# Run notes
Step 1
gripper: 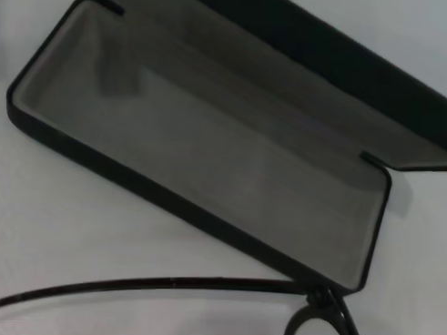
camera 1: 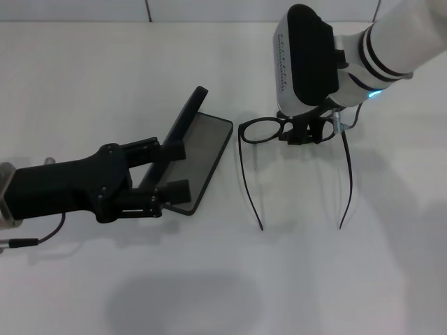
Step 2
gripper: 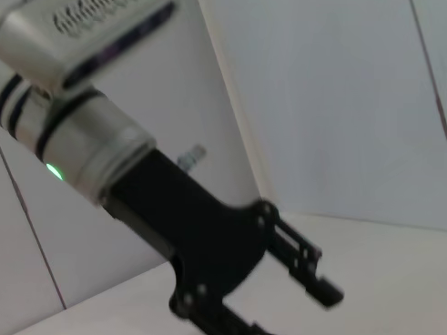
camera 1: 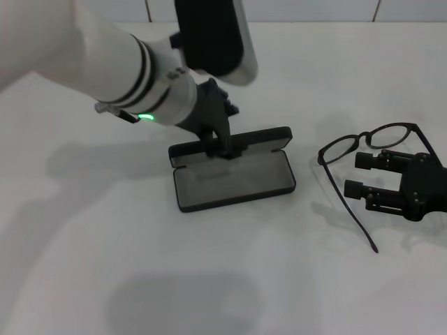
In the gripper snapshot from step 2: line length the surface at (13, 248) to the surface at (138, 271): 0.19m
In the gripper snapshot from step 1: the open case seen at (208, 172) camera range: 0.25m
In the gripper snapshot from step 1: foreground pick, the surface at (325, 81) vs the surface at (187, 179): The surface at (325, 81)
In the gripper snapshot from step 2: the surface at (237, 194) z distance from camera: 0.95m
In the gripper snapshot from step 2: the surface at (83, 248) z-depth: 0.82m
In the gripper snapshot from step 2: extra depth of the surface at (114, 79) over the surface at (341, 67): 0.14m
